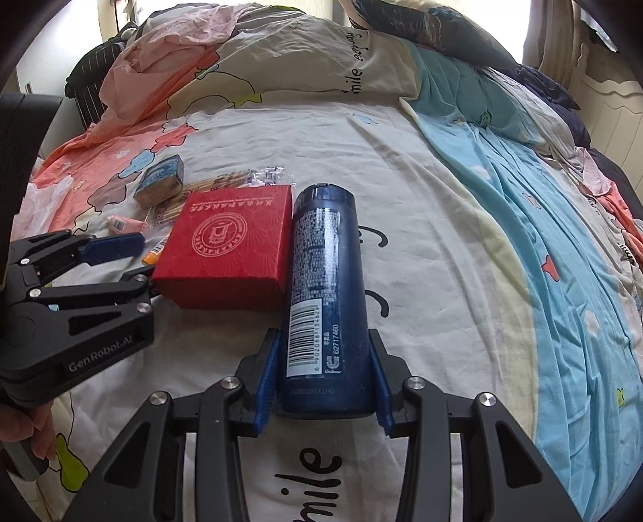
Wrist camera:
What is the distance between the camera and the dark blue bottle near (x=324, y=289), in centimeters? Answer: I'd estimate 10.4 cm.
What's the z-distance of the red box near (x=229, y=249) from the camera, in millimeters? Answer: Approximately 114 mm.
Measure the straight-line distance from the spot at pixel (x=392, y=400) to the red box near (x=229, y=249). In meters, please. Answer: Estimated: 0.096 m.
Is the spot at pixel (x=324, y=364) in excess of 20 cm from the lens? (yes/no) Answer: No
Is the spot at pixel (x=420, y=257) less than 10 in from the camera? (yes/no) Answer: Yes
